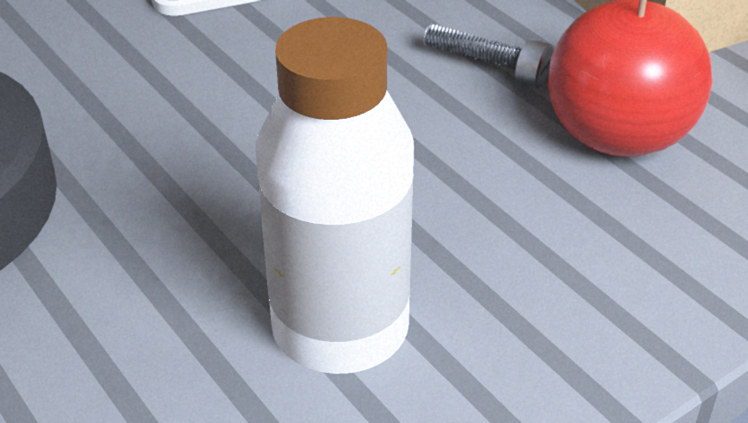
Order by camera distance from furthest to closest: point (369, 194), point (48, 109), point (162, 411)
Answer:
point (48, 109)
point (162, 411)
point (369, 194)

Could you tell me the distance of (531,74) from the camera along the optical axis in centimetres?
46.3

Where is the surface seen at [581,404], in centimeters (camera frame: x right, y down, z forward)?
(6.4, 5.9, 35.2)

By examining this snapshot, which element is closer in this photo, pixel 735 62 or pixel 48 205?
pixel 48 205

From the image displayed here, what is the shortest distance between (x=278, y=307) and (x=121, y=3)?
0.747ft

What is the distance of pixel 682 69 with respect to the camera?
405 millimetres

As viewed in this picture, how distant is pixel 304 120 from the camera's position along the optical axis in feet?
1.005

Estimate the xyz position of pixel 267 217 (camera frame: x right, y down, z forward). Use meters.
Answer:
(-0.031, 0.002, 0.331)

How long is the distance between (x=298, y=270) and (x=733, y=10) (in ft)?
0.826

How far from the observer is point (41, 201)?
40.1cm

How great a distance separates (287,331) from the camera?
1.173ft

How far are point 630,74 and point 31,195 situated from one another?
0.213 metres

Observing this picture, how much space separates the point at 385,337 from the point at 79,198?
0.138 meters

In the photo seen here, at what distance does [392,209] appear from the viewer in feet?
1.061

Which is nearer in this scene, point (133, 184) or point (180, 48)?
point (133, 184)

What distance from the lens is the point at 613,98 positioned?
1.331 feet

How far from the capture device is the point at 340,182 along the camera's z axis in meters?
0.310
